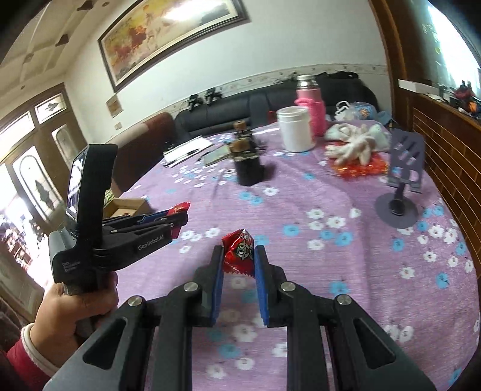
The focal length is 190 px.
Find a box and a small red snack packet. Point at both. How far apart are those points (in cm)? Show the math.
Box: pixel (117, 207), depth ≈ 50.4 cm
Small red snack packet: pixel (237, 243), depth ≈ 12.2 cm
Difference across the image ≈ 39.1 cm
Depth difference = 50.4 - 12.2 = 38.2 cm
Total distance = sqrt(difference across the image^2 + depth difference^2) = sqrt(39.1^2 + 38.2^2) = 54.7 cm
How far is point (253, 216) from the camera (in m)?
0.310
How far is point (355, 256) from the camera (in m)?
0.192
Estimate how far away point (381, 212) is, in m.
0.225
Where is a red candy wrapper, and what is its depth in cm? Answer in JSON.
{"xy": [182, 207], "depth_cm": 24.8}
